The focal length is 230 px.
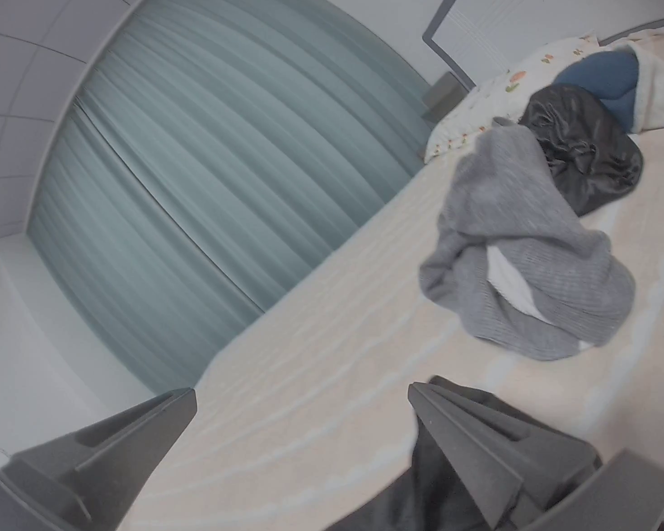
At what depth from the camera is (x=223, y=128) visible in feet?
3.809

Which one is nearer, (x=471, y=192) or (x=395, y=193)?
(x=471, y=192)

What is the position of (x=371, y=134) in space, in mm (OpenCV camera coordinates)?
(237, -723, 1209)

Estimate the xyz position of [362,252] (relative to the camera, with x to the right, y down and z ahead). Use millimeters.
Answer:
(91, -39, 698)

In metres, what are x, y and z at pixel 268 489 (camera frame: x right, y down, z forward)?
(-0.060, 0.245, 0.185)

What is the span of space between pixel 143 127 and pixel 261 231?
113.1cm

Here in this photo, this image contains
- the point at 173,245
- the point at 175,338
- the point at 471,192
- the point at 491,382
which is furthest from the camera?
the point at 175,338

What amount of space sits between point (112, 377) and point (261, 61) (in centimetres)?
282.9

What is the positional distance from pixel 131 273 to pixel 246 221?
3.455ft

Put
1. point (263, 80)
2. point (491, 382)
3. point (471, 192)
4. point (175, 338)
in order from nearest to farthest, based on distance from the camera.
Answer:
point (491, 382) < point (471, 192) < point (263, 80) < point (175, 338)

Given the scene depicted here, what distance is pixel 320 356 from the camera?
0.375 meters

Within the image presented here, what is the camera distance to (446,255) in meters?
0.252

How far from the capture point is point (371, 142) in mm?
1209

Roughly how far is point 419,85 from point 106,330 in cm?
313.8

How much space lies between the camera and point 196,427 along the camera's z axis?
1.548ft

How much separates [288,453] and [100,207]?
6.858 feet

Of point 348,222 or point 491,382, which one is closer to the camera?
point 491,382

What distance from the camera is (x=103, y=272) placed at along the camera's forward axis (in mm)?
1357

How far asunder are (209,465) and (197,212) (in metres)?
1.351

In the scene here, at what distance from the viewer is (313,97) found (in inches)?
44.89

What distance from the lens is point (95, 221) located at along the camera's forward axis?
4.110 feet

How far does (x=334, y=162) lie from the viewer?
4.047 feet

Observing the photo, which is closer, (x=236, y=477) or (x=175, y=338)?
(x=236, y=477)
